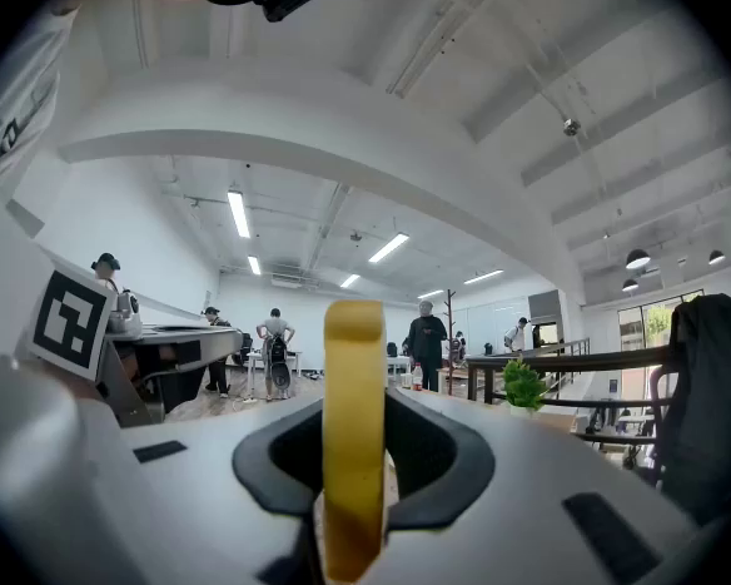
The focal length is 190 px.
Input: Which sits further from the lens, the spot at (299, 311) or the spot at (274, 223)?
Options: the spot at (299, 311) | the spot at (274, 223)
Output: the spot at (299, 311)
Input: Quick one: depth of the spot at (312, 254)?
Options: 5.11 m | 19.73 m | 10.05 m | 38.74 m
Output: 5.11 m
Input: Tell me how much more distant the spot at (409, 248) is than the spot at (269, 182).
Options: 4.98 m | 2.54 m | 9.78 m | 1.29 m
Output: 2.54 m
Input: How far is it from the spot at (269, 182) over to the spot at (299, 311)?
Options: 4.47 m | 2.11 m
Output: 4.47 m
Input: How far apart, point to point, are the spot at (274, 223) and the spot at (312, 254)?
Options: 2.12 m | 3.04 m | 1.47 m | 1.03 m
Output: 1.47 m
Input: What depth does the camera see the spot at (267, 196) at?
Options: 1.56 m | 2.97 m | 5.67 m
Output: 2.97 m
